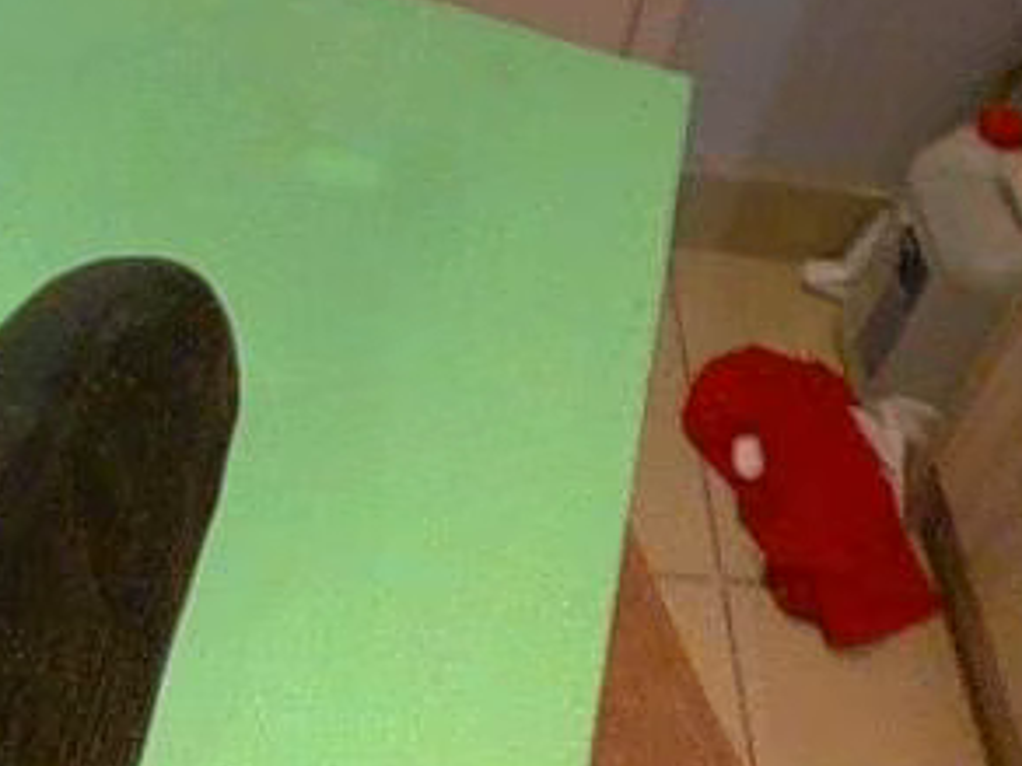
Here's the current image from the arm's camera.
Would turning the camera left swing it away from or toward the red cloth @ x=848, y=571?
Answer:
Away from
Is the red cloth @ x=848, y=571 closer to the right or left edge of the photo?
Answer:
Right
